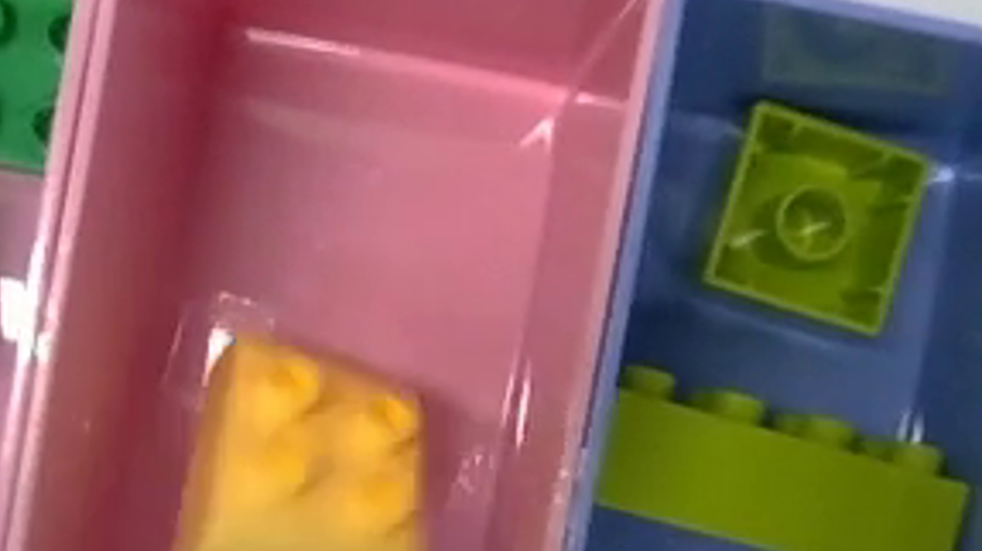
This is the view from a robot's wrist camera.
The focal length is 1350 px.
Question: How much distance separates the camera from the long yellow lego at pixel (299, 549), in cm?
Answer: 19.7 centimetres.

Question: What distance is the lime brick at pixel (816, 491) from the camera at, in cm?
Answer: 21.8 centimetres.

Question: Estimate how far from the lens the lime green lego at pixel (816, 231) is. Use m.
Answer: 0.231 metres.

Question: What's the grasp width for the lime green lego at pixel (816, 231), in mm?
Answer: 30 millimetres.

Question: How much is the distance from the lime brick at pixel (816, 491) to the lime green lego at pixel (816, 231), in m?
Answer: 0.046 metres.

